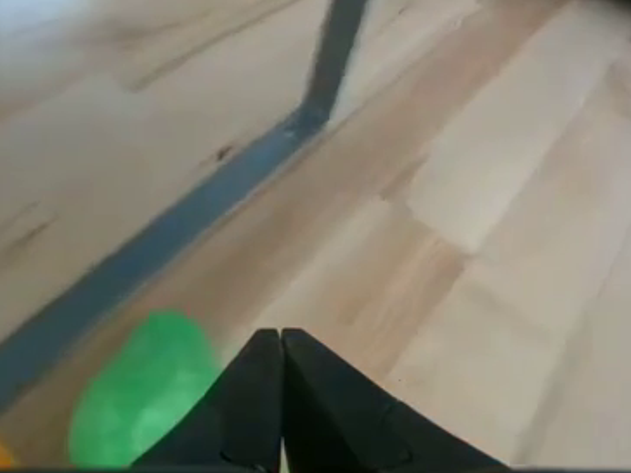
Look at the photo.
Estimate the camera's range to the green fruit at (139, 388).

14.7 cm.

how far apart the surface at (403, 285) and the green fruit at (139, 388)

10.2 cm.

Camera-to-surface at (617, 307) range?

22.6 cm.

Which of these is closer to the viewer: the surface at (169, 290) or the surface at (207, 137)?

The surface at (169, 290).

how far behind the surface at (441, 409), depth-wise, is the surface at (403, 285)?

2.9 cm.

